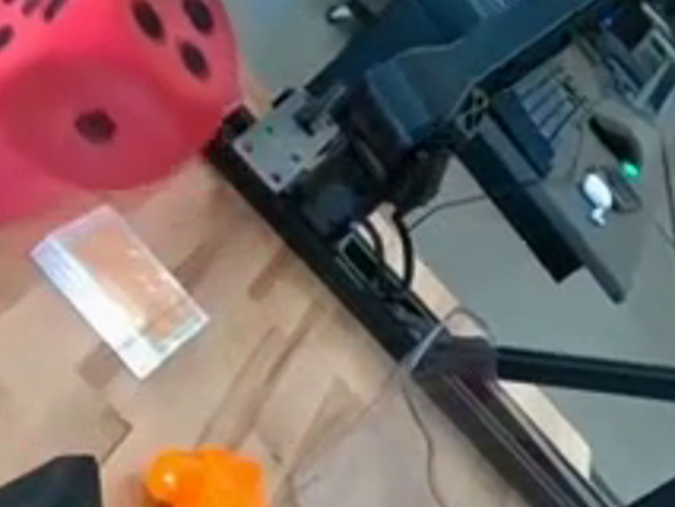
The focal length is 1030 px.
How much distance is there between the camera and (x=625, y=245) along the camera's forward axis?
1288mm

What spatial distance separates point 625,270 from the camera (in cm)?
121.9

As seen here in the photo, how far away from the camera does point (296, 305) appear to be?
2.420 ft

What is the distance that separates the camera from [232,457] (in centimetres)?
52.6

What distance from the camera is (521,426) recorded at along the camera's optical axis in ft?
2.750

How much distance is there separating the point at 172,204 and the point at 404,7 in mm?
571

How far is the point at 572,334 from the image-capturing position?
3.366 m

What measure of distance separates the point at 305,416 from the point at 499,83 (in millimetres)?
272

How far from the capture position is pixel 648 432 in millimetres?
3409

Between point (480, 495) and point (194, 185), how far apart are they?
311 millimetres

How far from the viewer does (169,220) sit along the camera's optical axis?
68.4 cm

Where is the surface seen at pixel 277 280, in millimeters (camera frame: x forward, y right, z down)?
(741, -43, 20)

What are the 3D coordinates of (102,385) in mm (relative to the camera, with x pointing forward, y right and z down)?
(536, -122, 69)

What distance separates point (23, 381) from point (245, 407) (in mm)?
156

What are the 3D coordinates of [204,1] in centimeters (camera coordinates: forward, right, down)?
(44.4, -5.6, -10.6)

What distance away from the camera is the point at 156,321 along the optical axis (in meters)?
0.602
